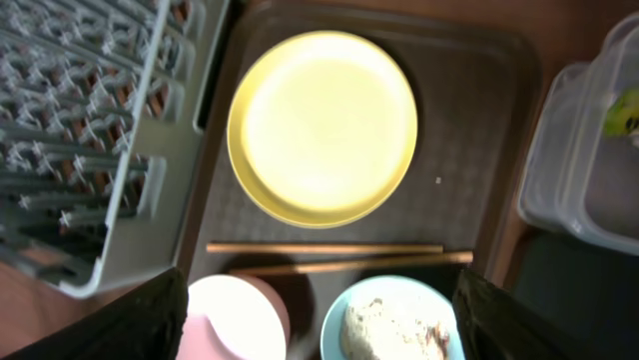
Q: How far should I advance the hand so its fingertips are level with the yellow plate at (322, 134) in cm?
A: 24 cm
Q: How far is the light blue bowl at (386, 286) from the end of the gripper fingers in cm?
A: 23 cm
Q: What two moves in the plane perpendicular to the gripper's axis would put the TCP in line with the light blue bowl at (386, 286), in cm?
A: right by 6 cm, down by 15 cm
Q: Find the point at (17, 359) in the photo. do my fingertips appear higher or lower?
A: higher
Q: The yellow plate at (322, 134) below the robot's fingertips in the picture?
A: no
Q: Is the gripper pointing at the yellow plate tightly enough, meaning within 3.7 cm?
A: yes
